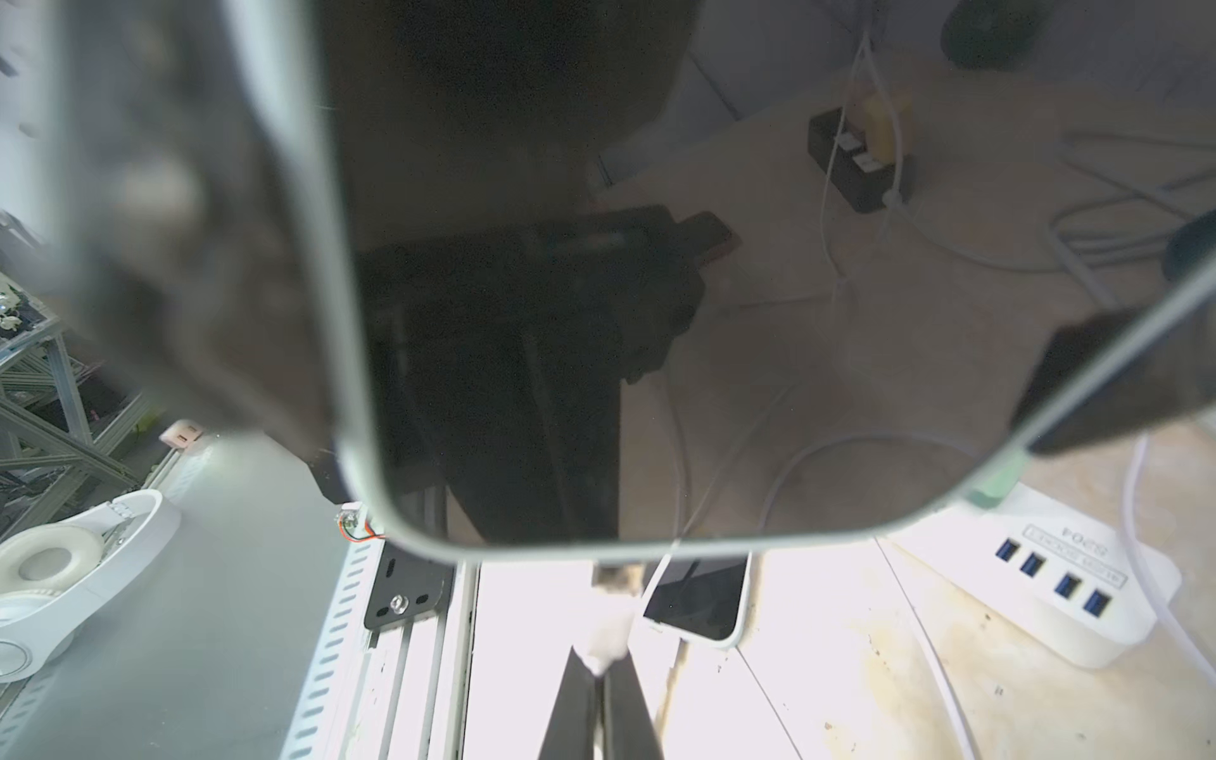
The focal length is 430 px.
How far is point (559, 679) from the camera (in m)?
0.257
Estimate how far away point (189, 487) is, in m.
0.563
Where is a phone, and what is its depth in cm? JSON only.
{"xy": [698, 603], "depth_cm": 24.6}
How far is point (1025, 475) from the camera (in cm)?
23.8
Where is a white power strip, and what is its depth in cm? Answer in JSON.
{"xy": [1028, 555], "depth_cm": 19.0}
